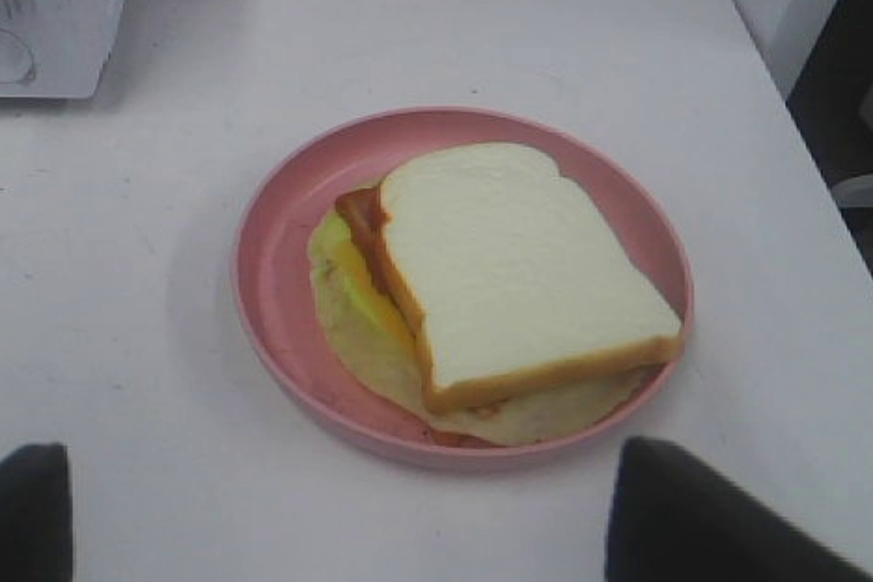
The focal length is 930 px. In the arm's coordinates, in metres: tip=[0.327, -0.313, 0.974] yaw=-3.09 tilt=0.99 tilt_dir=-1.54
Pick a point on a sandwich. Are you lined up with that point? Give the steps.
Sandwich: at (508, 280)
Going straight down, the gripper lands: below the image
Gap right in the image ≈ 0.082 m
Gap up in the image ≈ 0.180 m
Image right, in the arm's axes = (cos(yaw), sin(yaw)) = (cos(-3.09), sin(-3.09)) = (-0.999, -0.052)
Image up, in the arm's axes = (-sin(yaw), cos(yaw)) = (0.052, -0.999)
Move = gap right × image right + gap up × image up = 0.082 × (-0.999, -0.052) + 0.180 × (0.052, -0.999) = (-0.073, -0.184) m
Target = tip + move = (0.327, -0.313) + (-0.073, -0.184) = (0.254, -0.497) m
Distance to move = √((-0.073)² + (-0.184)²) = 0.198 m
Lined up (within 0.02 m)? 0.198 ≥ 0.02, so no
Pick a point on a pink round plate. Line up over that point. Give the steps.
Pink round plate: at (284, 230)
Going straight down, the gripper lands: below the image
Gap right in the image ≈ -0.013 m
Gap up in the image ≈ 0.243 m
Image right, in the arm's axes = (cos(yaw), sin(yaw)) = (cos(-3.09), sin(-3.09)) = (-0.999, -0.052)
Image up, in the arm's axes = (-sin(yaw), cos(yaw)) = (0.052, -0.999)
Move = gap right × image right + gap up × image up = -0.013 × (-0.999, -0.052) + 0.243 × (0.052, -0.999) = (0.026, -0.242) m
Target = tip + move = (0.327, -0.313) + (0.026, -0.242) = (0.353, -0.555) m
Distance to move = √(0.026² + (-0.242)²) = 0.243 m
Lined up before the move (within 0.02 m)? 0.243 ≥ 0.02, so no
